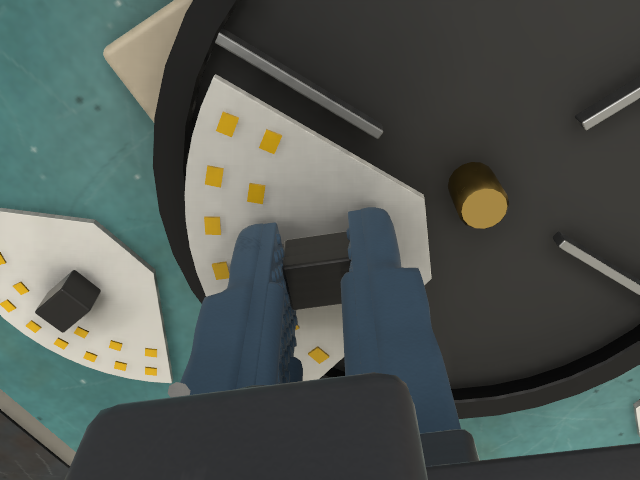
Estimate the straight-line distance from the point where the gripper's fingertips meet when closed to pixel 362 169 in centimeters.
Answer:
2.7

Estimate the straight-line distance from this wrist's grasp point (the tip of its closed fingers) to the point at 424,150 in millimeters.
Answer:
45

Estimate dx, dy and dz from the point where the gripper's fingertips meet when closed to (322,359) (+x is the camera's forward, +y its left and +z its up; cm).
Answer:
(2.1, -0.1, -3.1)

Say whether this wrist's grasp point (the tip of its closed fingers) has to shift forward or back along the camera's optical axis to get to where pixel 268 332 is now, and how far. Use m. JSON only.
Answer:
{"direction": "back", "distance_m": 0.044}

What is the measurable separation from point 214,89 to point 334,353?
8.6 centimetres

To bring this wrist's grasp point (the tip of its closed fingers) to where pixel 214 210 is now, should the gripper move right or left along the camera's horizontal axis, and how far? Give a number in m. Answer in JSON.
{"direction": "left", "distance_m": 0.028}

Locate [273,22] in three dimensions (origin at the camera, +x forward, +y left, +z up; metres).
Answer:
(0.152, 0.012, 0.056)

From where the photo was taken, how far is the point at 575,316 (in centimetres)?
20.1

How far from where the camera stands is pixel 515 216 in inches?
7.13

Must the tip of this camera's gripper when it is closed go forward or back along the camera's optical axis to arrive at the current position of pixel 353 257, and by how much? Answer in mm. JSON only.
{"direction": "back", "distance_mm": 27}

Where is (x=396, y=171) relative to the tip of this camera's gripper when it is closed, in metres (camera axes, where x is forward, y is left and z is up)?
(0.015, -0.022, 0.026)

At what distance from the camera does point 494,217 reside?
0.16 meters

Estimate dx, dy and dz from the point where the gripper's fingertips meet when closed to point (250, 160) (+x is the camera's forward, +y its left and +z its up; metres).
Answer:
(-0.011, 0.017, 0.025)

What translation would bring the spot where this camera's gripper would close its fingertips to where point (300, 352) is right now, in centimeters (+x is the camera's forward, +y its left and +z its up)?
(2.1, 0.6, -2.9)

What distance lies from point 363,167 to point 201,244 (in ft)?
0.16

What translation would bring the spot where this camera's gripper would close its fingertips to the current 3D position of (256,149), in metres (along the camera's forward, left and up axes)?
(-0.013, 0.016, 0.028)

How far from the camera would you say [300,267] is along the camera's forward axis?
5.77 inches

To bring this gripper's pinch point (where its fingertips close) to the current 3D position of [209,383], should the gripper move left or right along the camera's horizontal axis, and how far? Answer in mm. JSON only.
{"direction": "left", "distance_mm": 19}

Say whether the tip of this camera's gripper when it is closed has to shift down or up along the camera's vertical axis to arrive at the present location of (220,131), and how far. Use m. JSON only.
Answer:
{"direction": "up", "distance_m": 0.031}

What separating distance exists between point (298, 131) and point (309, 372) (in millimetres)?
79
